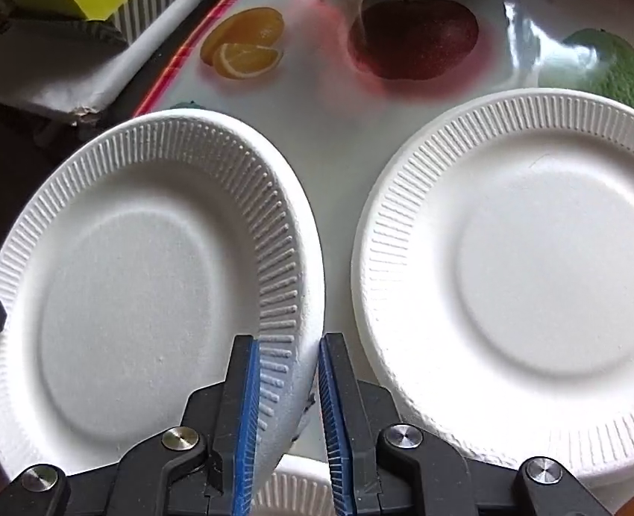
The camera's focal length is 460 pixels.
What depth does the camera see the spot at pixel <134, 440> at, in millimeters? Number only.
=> 142
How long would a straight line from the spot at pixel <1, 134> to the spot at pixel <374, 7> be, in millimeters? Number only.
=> 955
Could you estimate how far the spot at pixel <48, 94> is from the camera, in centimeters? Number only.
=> 37.5
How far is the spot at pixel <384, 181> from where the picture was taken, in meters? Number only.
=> 0.196
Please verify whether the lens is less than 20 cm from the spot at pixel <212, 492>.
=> Yes
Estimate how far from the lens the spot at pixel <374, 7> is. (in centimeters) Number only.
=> 27.1
